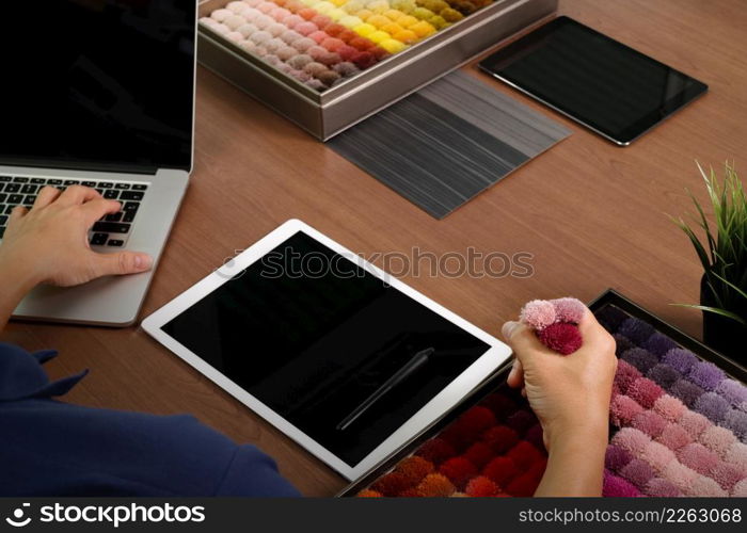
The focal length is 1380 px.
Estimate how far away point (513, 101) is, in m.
1.62
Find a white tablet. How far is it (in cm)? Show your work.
Position in the image: (326, 348)
Opposite edges: (169, 303), (470, 389)
Span in the image = √((470 − 169)² + (389 − 303)²) = 313 px
Physical span ≈ 30.5 cm
Distance = focal length × physical span ÷ span in the image = 1380 × 30.5 ÷ 313 = 134.5 cm
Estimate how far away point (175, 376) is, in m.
1.32
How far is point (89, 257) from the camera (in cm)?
136.3
